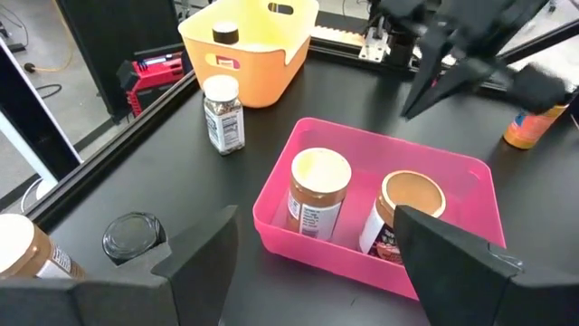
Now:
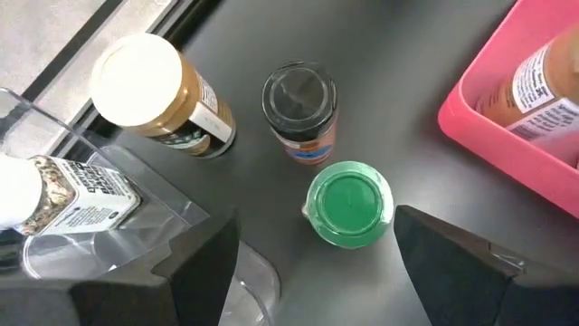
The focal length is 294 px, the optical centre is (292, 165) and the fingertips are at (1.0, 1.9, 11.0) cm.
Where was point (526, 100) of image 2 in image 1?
[294, 211]
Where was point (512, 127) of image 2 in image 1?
[300, 231]
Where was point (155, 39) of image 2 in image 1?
[13, 216]
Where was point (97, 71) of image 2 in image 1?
out of view
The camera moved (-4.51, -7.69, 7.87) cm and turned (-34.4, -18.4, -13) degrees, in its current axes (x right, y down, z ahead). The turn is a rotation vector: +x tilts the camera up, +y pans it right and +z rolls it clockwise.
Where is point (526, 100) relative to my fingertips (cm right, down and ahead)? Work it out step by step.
Same point in image 1: (294, 211)
Lens distortion: small
Without the rotation = (294, 211) rotated by (34.4, 18.4, 13) degrees = (410, 34)
Shift in x = 410 − 526 = -116 px
Pixels from centre = 410 − 292 = 118 px
Depth = (focal length × move right − pixels from centre × move ahead) ÷ shift = (294 × (-4.51) − 118 × 7.87) ÷ (-116) = (-1325.94 − 928.66) ÷ (-116) = -2254.6 ÷ (-116) = 19.4 cm
Right of the camera ≈ 15.7 cm
Down from the camera ≈ -4.4 cm
From the fingertips = (right, down, depth) − fingertips = (15.7, -4.4, 19.4) − (1.0, 1.9, 11.0) = (14.7, -6.3, 8.4) cm
Between the fingers? no
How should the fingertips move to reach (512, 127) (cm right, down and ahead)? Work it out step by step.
Same point in image 1: (300, 231)
Lens distortion: small
Without the rotation = (300, 231) rotated by (34.4, 18.4, 13) degrees = (409, 59)
Shift in x = 409 − 512 = -103 px
Pixels from centre = 409 − 292 = 117 px
Depth = (focal length × move right − pixels from centre × move ahead) ÷ shift = (294 × (-4.51) − 117 × 7.87) ÷ (-103) = (-1325.94 − 920.79) ÷ (-103) = -2246.73 ÷ (-103) = 21.8 cm
Right of the camera ≈ 16.6 cm
Down from the camera ≈ -2.9 cm
From the fingertips = (right, down, depth) − fingertips = (16.6, -2.9, 21.8) − (1.0, 1.9, 11.0) = (15.6, -4.8, 10.8) cm
Between the fingers? no
